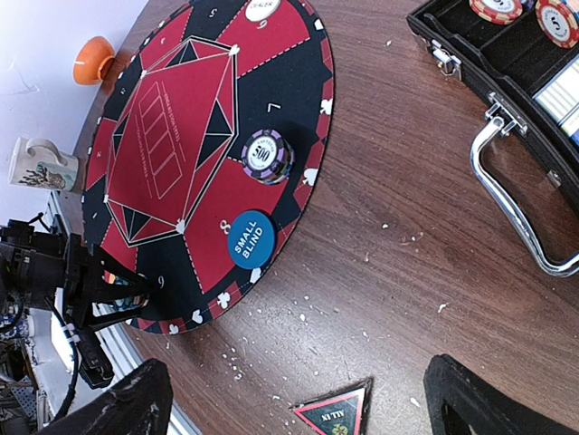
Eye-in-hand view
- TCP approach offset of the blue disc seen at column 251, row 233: 16.0 centimeters
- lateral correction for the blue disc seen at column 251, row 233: Left
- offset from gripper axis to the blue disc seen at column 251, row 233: 3.6 centimeters to the left and 2.6 centimeters down
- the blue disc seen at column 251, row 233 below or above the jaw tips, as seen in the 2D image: Above
